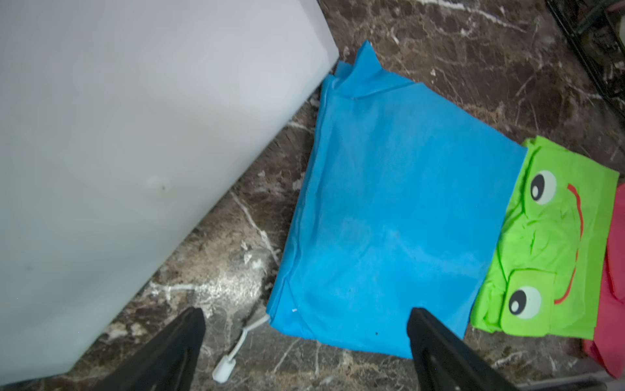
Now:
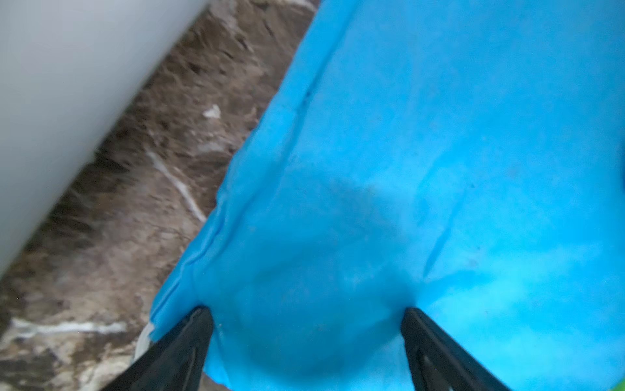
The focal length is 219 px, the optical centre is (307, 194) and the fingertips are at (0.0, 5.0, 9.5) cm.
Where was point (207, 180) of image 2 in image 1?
[257, 205]
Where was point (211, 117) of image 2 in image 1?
[261, 176]
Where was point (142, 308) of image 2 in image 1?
[219, 275]
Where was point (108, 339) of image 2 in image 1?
[198, 294]
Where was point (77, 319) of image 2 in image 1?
[184, 282]
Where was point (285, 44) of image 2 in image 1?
[295, 143]
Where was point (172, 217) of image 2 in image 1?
[239, 224]
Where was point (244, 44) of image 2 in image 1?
[277, 144]
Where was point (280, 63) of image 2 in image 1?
[292, 152]
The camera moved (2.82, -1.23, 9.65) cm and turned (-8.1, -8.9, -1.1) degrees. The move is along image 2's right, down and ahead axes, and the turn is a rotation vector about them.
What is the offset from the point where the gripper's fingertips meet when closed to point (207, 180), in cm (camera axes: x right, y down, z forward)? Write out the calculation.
Same point in image 1: (257, 205)
Lens distortion: small
With the camera's turn undone = (257, 205) rotated by (8.1, 8.9, 1.1) degrees = (292, 173)
Shift in x = 292 − 207 = 85 px
Pixels from centre = 292 − 307 = -15 px
Depth = (focal length × move right − pixels from centre × move ahead) / shift = (219 × 2.82 − (-15) × 9.65) / 85 = (617.58 − (-144.75)) / 85 = 762.33 / 85 = 9.0 cm
Right of the camera = (x − centre x) × depth / focal length = (207 − 307) × 9.0 / 219 = -4.1 cm
Down from the camera = (y − centre y) × depth / focal length = (180 − 194) × 9.0 / 219 = -0.6 cm
Offset = (right, down, depth) − fingertips = (-4.1, -0.6, 9.0) − (0.0, 5.0, 9.5) = (-4.1, -5.6, -0.5) cm
If I closed now, would that point be between the fingertips? no
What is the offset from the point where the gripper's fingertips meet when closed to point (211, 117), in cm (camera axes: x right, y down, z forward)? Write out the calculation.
Same point in image 1: (261, 176)
Lens distortion: small
With the camera's turn undone = (261, 176) rotated by (8.1, 8.9, 1.1) degrees = (296, 144)
Shift in x = 296 − 211 = 85 px
Pixels from centre = 296 − 307 = -11 px
Depth = (focal length × move right − pixels from centre × move ahead) / shift = (219 × 2.82 − (-11) × 9.65) / 85 = (617.58 − (-106.15)) / 85 = 723.73 / 85 = 8.5 cm
Right of the camera ≈ -3.7 cm
Down from the camera ≈ -2.8 cm
Offset = (right, down, depth) − fingertips = (-3.7, -2.8, 8.5) − (0.0, 5.0, 9.5) = (-3.7, -7.8, -1.0) cm
If I closed now, would that point be between the fingertips? no
